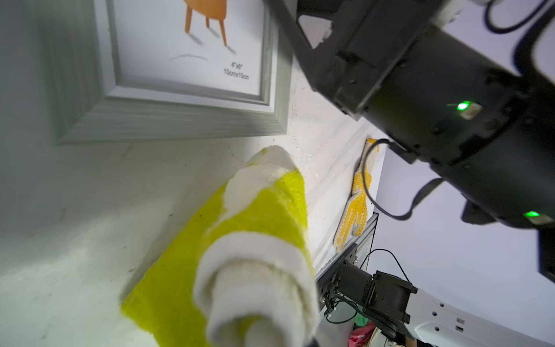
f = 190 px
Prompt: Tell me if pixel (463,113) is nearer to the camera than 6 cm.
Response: No.

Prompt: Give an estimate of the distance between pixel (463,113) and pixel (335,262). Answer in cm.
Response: That's roughly 38.2 cm.

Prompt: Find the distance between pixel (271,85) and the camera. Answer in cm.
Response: Looks like 15.8 cm.

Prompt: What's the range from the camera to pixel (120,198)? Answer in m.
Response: Maybe 0.106 m.

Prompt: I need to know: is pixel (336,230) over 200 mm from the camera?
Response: Yes.

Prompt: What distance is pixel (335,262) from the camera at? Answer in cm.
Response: Estimated at 41.3 cm.

